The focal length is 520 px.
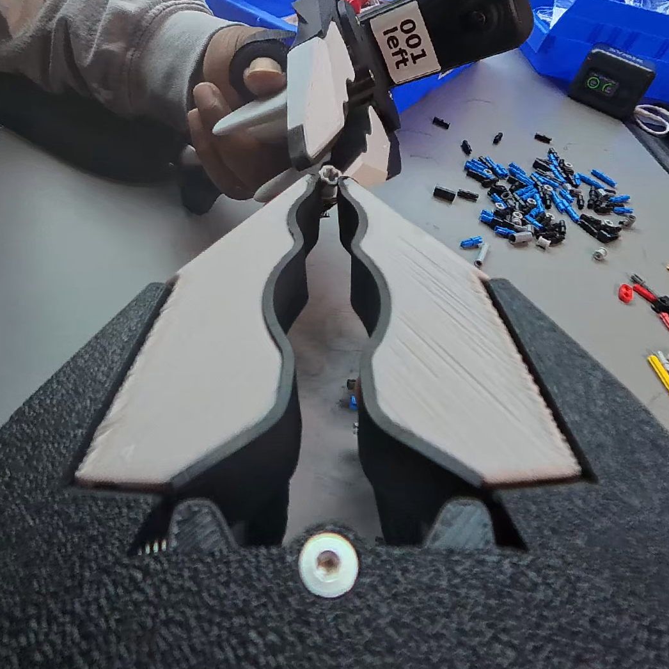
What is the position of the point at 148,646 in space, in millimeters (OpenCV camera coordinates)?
(-17, 26, 53)

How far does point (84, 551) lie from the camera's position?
0.06 metres

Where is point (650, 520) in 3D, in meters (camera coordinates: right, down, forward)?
(0.036, 0.020, 0.065)

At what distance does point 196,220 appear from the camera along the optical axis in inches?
12.15

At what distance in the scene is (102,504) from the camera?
66 millimetres

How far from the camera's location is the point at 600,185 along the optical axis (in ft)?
1.46

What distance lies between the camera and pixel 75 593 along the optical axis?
2.19 inches

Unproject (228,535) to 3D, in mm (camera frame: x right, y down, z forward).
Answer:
(-12, 21, 64)

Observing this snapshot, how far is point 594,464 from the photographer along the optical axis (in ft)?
0.23

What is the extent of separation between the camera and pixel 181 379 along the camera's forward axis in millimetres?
79

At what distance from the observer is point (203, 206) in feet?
1.00

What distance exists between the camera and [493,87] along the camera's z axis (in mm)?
537
